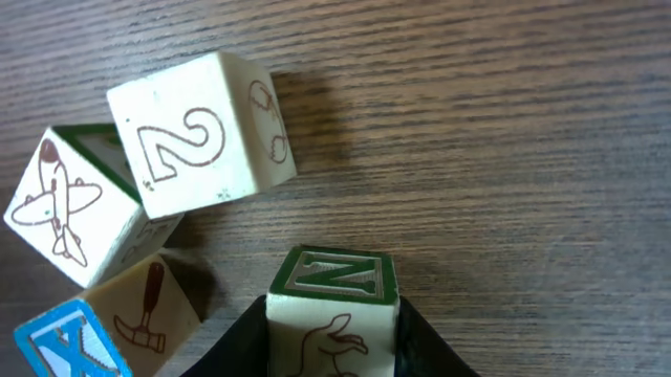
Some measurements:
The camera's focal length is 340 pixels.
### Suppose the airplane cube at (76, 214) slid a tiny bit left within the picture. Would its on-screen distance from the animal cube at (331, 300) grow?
yes

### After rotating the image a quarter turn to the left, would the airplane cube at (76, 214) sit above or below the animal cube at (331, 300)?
below

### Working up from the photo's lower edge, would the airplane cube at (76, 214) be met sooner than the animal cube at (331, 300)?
no

